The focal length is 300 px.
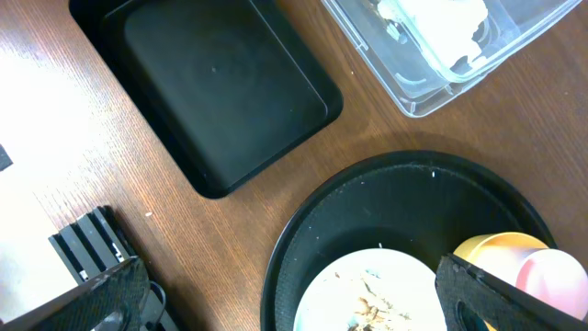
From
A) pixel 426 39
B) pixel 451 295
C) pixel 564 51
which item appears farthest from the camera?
pixel 564 51

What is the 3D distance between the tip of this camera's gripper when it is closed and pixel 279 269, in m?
0.27

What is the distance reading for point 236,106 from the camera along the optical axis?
356 mm

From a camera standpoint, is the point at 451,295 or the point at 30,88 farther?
the point at 30,88

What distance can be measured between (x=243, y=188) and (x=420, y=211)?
0.710 feet

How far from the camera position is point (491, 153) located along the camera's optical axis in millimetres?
380

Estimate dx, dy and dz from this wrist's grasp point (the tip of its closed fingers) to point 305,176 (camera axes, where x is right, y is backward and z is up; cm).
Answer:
(1.3, -26.5, 2.1)

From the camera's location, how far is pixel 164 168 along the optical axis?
1.141ft

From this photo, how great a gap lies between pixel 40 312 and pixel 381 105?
14.42 inches

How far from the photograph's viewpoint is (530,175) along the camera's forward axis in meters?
0.38

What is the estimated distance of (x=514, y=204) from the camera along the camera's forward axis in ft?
1.20

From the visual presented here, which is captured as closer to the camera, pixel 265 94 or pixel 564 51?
pixel 265 94

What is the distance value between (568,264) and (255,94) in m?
0.36

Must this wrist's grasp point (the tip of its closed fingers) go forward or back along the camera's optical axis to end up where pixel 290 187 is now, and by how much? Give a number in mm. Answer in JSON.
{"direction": "forward", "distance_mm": 263}

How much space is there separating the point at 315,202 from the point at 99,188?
9.85 inches

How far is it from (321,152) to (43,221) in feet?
1.09

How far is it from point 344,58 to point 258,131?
142 millimetres

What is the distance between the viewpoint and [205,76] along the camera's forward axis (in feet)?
1.17

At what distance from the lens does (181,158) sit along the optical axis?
1.132 feet

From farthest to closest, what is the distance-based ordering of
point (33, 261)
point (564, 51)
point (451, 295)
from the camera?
point (564, 51)
point (33, 261)
point (451, 295)

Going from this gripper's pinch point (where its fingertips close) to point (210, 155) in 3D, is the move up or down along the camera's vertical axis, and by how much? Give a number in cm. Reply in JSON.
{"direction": "up", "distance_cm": 4.6}

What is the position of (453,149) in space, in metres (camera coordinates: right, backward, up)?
(0.201, -0.377, 0.022)

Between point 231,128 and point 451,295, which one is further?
point 231,128

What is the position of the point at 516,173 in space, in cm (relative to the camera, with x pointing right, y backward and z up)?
(28.6, -38.1, -0.9)

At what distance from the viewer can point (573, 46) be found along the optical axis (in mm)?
400

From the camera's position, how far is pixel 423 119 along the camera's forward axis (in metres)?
0.38

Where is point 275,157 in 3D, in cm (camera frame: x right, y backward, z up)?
(-2.4, -35.5, 1.1)
